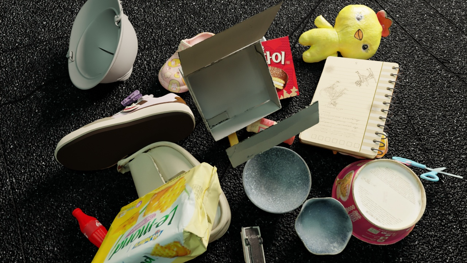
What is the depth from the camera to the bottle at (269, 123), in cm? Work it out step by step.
Opposite edges: (247, 126), (293, 141)
Physical size across the line of sight ≈ 10.8 cm
Size in pixels = √((293 - 247)² + (141 - 126)²) = 48 px
Focal length ≈ 330 px
Distance from the camera = focal length × physical size / size in pixels = 330 × 10.8 / 48 = 74.3 cm
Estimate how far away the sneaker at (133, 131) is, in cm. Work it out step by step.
Opposite edges: (55, 158), (189, 107)
Physical size across the line of sight ≈ 31.2 cm
Size in pixels = √((189 - 55)² + (158 - 107)²) = 143 px
Distance from the camera = focal length × physical size / size in pixels = 330 × 31.2 / 143 = 72.0 cm
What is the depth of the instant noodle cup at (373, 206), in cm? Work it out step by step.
Opposite edges: (331, 196), (426, 196)
Physical size across the line of sight ≈ 18.8 cm
Size in pixels = 426 - 331 = 95 px
Distance from the camera = focal length × physical size / size in pixels = 330 × 18.8 / 95 = 65.3 cm
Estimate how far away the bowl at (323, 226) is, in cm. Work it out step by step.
Opposite edges: (294, 226), (352, 226)
Physical size across the line of sight ≈ 11.3 cm
Size in pixels = 352 - 294 = 58 px
Distance from the camera = focal length × physical size / size in pixels = 330 × 11.3 / 58 = 64.3 cm
